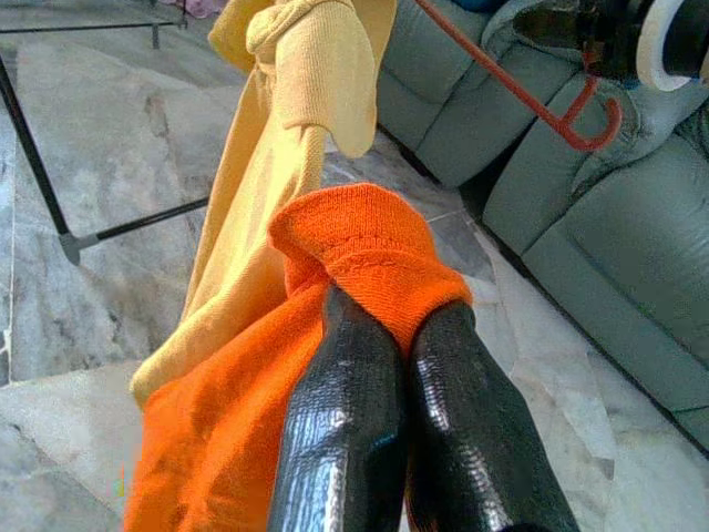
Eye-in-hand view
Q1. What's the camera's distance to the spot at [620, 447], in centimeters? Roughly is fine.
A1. I'd estimate 110 cm.

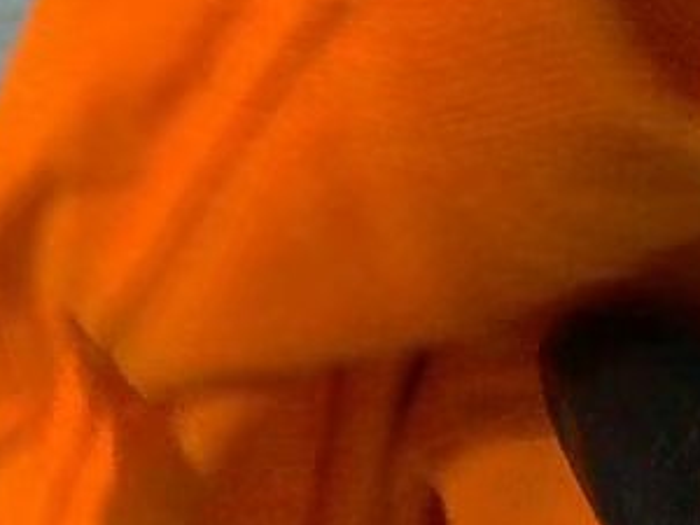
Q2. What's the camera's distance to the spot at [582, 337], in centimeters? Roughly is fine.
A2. I'd estimate 9 cm.

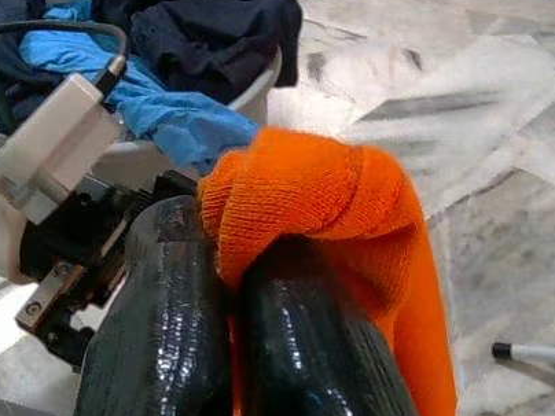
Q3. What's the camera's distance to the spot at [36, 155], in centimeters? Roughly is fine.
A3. I'd estimate 21 cm.

